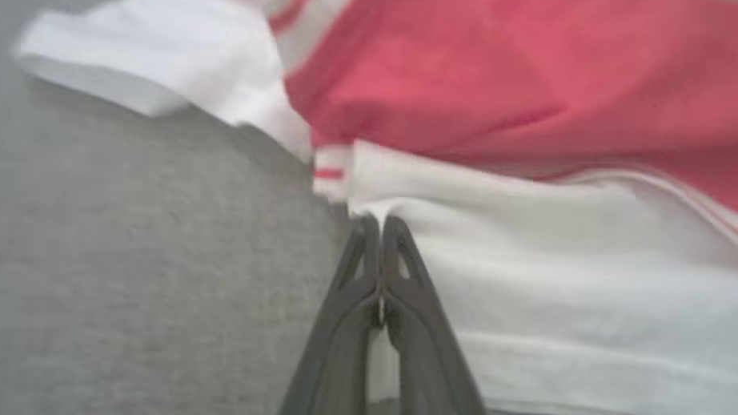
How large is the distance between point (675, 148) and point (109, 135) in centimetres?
18.5

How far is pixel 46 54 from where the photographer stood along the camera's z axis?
140 mm

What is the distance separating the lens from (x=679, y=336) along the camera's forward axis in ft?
0.354

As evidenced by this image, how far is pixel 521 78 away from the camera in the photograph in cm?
11.6

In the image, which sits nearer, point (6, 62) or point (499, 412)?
point (499, 412)

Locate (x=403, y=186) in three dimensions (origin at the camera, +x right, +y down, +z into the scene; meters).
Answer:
(0.010, -0.006, 0.111)

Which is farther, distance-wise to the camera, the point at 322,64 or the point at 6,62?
the point at 6,62

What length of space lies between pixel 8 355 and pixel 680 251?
0.191 m

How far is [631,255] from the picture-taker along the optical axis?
11.7cm

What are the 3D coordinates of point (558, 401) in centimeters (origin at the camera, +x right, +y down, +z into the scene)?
(5.2, 5.4, 10.7)

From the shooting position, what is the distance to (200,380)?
0.102 metres

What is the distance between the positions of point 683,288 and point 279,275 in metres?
0.118

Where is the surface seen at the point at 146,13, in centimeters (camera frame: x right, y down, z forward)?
(-9.0, -7.9, 15.6)

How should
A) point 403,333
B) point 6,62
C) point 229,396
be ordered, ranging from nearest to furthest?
point 403,333, point 229,396, point 6,62

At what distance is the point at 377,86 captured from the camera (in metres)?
0.107

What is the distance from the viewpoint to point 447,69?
0.112 meters

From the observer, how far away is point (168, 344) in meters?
0.105

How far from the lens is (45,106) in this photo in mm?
136

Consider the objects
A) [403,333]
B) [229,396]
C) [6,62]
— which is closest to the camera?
[403,333]

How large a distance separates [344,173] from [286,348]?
0.052 m

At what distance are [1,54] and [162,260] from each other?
0.116 metres

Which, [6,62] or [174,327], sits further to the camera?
[6,62]

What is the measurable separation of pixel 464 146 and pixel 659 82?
0.067 m
